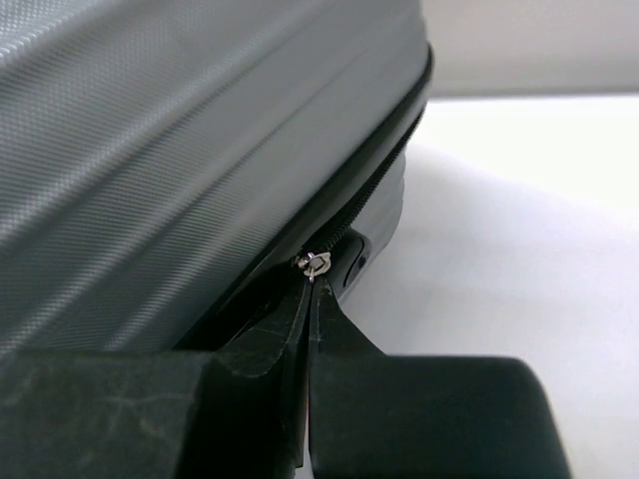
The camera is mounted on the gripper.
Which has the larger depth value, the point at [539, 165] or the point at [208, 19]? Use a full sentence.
Out of the point at [539, 165] and the point at [208, 19], the one further from the camera is the point at [539, 165].
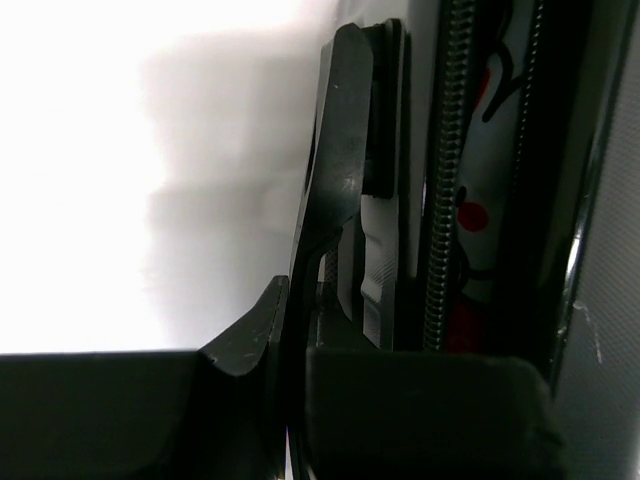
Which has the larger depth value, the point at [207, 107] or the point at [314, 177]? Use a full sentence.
Out of the point at [207, 107] and the point at [314, 177], the one further from the camera is the point at [207, 107].
